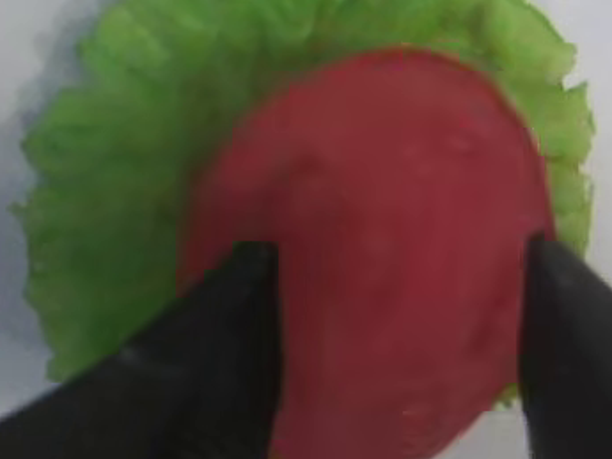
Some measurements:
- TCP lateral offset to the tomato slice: 0.5 cm left.
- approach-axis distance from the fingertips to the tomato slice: 1.3 cm.
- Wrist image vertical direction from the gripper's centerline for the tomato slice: Up.
